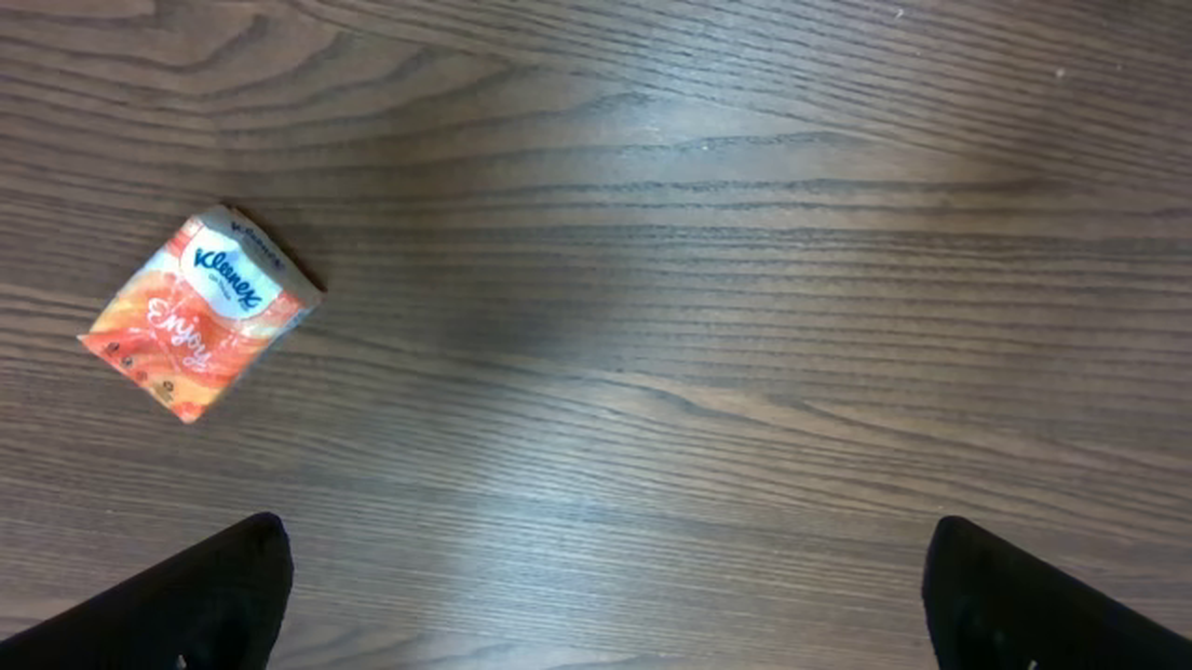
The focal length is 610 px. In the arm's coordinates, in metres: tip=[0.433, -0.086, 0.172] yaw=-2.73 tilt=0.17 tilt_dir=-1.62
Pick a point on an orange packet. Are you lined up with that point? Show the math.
Orange packet: pixel (194, 311)
Spot straight below the gripper: (565, 293)
Offset right in the image ≈ -0.144 m
Offset up in the image ≈ 0.000 m
Image right, in the arm's axes = (cos(yaw), sin(yaw)) = (cos(-2.73), sin(-2.73)) = (-0.916, -0.400)
Image up, in the arm's axes = (-sin(yaw), cos(yaw)) = (0.400, -0.916)
Move = offset right * image right + offset up * image up = -0.144 * (-0.916, -0.400) + 0.000 * (0.400, -0.916) = (0.132, 0.058) m
Target = tip + move = (0.433, -0.086) + (0.132, 0.058) = (0.565, -0.028) m
Length of the move = sqrt(0.132^2 + 0.058^2) = 0.144 m
Lined up (within 0.02 m)? 0.144 >= 0.02, so no
